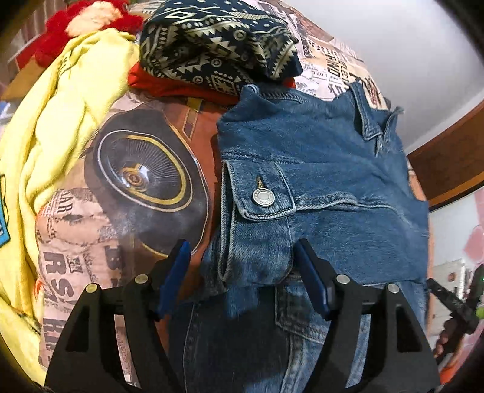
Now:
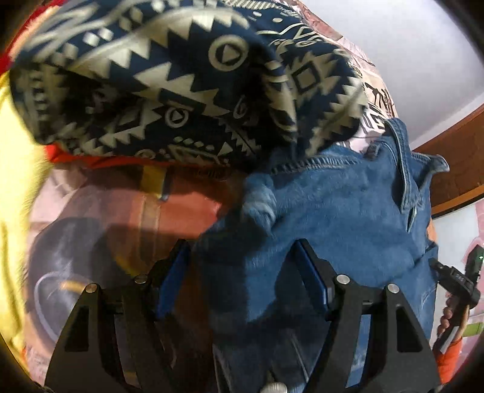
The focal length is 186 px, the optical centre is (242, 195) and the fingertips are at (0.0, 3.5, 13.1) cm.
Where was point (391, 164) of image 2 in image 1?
[350, 105]
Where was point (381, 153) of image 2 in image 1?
[340, 97]
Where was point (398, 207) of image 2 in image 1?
[361, 135]
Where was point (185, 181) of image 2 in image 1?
[213, 105]
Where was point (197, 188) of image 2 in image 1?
[220, 110]
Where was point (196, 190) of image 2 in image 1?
[219, 111]
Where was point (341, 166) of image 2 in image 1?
[305, 100]
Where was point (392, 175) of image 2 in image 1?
[352, 114]
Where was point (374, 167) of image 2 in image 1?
[334, 105]
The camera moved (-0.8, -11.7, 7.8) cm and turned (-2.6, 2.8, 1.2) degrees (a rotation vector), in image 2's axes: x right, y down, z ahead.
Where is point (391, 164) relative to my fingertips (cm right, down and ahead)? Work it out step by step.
Match in image 1: (350, 105)
Lens distortion: too large to triangulate
Depth ≈ 14.6 cm
Right of the camera ≈ 15.6 cm
Down from the camera ≈ -3.3 cm
From the fingertips = (right, down, depth) - fingertips = (15.6, -3.3, 14.6) - (0.0, 3.5, 13.1) = (15.6, -6.8, 1.5) cm
Would the fingertips close on that exact spot? no
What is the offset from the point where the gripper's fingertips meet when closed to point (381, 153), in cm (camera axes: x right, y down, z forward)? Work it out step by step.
Match in image 1: (340, 97)
Lens distortion: too large to triangulate
Depth ≈ 14.7 cm
Right of the camera ≈ 14.2 cm
Down from the camera ≈ -4.3 cm
From the fingertips = (right, down, depth) - fingertips = (14.2, -4.3, 14.7) - (0.0, 3.5, 13.1) = (14.2, -7.8, 1.6) cm
Would the fingertips close on that exact spot? no
